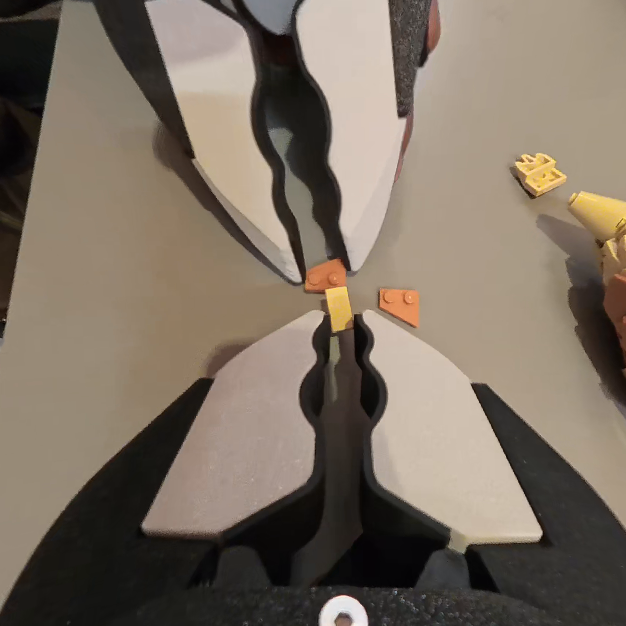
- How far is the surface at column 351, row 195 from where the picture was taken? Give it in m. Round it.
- Maybe 0.14 meters.
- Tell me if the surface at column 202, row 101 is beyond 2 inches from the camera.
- yes
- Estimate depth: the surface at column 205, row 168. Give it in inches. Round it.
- Roughly 6 inches.
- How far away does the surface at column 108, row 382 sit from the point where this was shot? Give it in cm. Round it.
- That's 16 centimeters.
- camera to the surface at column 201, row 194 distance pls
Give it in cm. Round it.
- I'd estimate 19 centimeters.
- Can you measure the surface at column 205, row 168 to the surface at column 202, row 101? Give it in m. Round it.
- Close to 0.02 meters.
